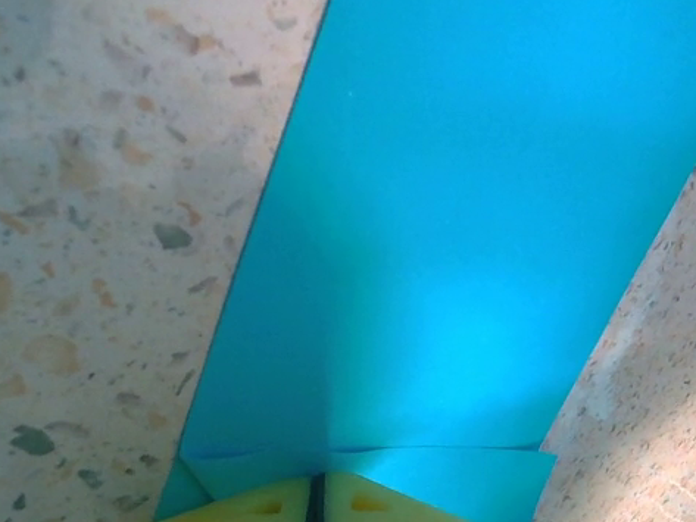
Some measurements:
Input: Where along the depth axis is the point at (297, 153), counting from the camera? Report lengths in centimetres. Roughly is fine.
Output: 7 cm
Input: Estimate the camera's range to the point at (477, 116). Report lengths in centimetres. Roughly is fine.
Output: 8 cm
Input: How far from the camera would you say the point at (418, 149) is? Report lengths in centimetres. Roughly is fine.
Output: 8 cm
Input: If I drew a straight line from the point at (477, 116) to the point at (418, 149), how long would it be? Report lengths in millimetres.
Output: 11 mm
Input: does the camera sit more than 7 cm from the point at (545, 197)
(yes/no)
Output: Yes
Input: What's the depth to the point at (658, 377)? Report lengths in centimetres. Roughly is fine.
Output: 17 cm
